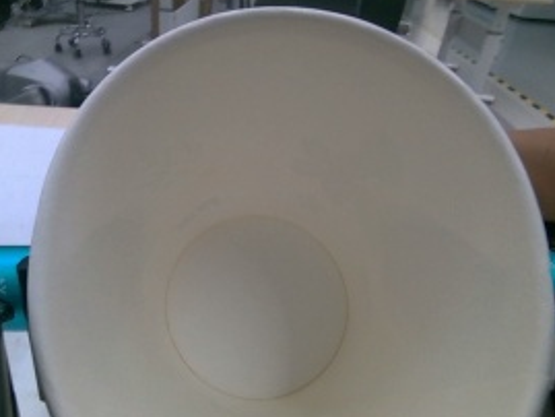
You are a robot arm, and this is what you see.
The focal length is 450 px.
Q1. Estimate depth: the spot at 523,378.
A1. 7.0 centimetres

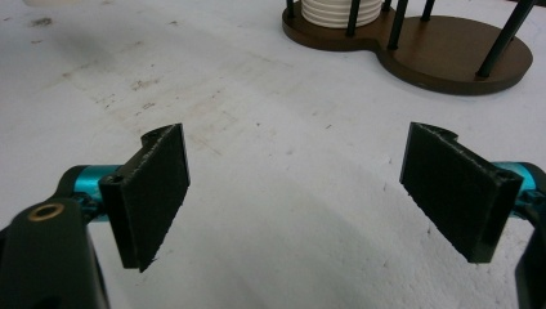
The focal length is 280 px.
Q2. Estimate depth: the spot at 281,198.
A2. 14.2 centimetres

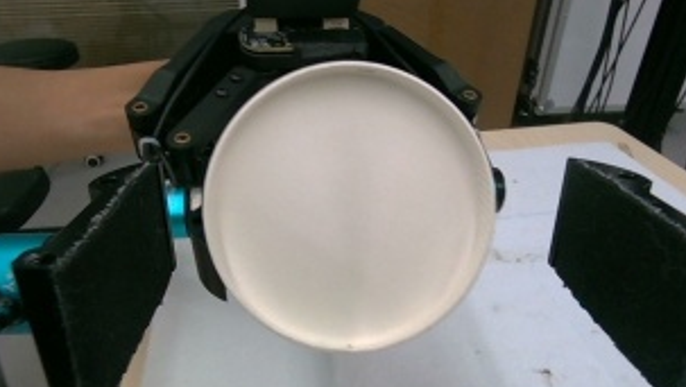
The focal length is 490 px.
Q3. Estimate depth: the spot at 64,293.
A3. 6.5 centimetres

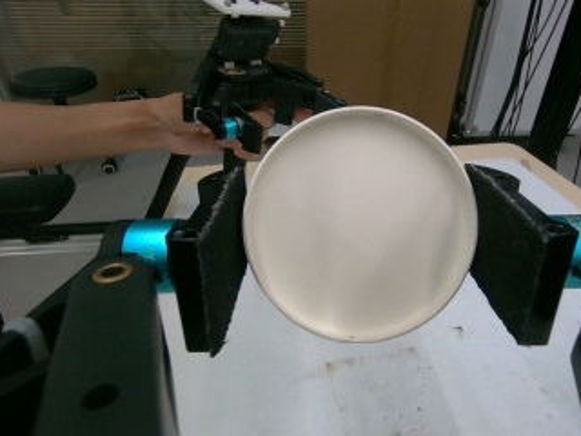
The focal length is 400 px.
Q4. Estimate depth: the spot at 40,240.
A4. 150.8 centimetres

